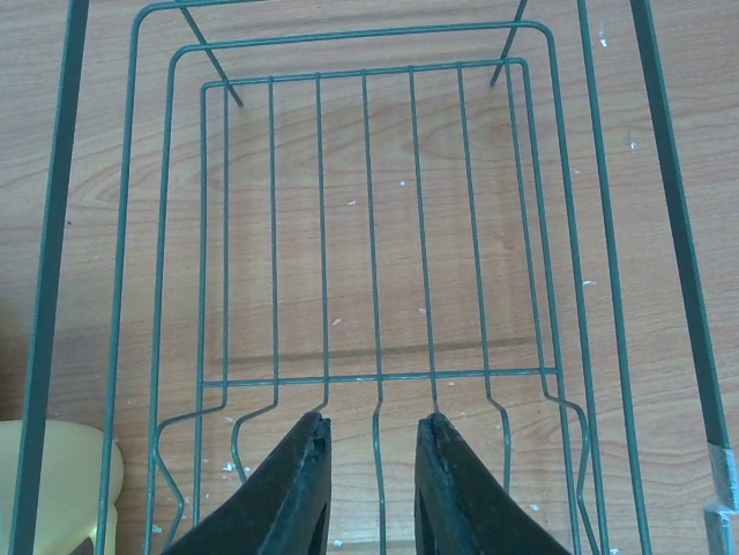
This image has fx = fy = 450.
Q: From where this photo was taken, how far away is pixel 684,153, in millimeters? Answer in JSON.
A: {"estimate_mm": 293}
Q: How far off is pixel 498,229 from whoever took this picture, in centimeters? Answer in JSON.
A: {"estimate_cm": 28.9}
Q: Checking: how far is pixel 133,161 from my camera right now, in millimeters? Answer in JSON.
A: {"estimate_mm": 311}
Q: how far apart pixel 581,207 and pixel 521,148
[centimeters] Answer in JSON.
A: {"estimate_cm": 5.5}
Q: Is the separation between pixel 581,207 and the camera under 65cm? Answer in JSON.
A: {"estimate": true}
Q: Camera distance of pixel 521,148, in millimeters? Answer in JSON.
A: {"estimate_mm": 298}
